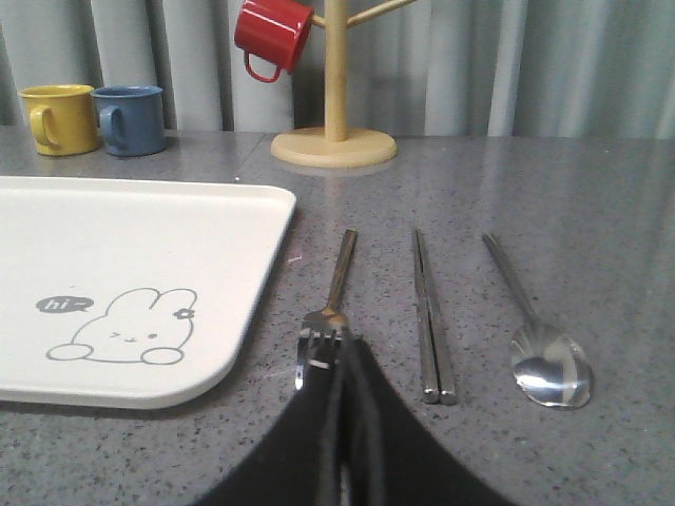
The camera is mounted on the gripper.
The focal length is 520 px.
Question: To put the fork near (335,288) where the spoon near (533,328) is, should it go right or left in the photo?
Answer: right

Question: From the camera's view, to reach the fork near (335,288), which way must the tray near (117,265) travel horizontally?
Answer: right

